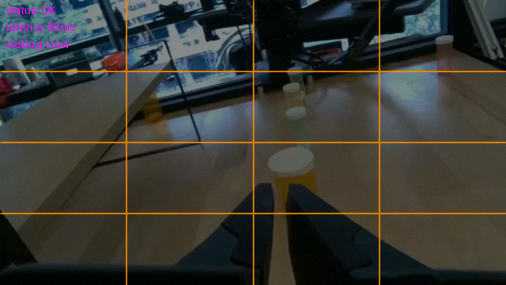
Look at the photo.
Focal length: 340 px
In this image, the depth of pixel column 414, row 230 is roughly 294 millimeters.
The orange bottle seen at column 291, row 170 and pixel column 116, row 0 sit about 2620 millimeters from each other.
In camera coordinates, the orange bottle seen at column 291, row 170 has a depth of 342 millimeters.
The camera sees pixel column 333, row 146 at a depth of 461 millimeters.
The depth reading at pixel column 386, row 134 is 450 millimeters.
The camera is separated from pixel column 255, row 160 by 473 millimeters.
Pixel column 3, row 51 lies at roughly 2592 millimeters from the camera.
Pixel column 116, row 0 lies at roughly 2495 millimeters from the camera.
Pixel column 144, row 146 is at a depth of 642 millimeters.
